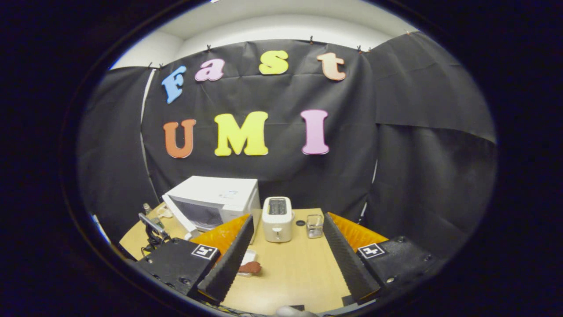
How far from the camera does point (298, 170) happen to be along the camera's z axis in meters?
0.911

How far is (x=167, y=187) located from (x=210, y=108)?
0.862m

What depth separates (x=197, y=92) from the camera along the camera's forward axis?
29.69 inches

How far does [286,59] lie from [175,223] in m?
1.386

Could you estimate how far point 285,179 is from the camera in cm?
92.7

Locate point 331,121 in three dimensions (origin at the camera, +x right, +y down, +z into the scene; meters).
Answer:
(0.308, -0.297, 0.821)

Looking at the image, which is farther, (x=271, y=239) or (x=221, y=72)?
(x=221, y=72)

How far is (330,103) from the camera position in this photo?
31.18 inches

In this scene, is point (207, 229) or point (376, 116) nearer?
point (207, 229)

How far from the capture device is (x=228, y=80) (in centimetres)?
76.0

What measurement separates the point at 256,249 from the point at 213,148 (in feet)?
2.445

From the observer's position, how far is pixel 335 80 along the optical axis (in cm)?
76.5

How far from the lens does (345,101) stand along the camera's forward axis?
2.556 ft

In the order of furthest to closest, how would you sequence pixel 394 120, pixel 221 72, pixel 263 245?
pixel 221 72, pixel 394 120, pixel 263 245

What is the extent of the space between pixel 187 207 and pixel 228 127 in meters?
0.620

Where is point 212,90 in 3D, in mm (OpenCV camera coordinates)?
(-485, -568, 765)

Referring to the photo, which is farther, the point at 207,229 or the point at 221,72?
the point at 221,72

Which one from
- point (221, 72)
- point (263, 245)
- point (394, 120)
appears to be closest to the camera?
point (263, 245)

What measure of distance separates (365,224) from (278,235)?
0.860 meters

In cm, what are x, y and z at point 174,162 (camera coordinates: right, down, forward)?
(-85.7, -0.9, 88.0)

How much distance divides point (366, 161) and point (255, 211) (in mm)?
815

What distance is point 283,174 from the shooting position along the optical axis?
0.914 m

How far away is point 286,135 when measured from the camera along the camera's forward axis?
0.869 meters
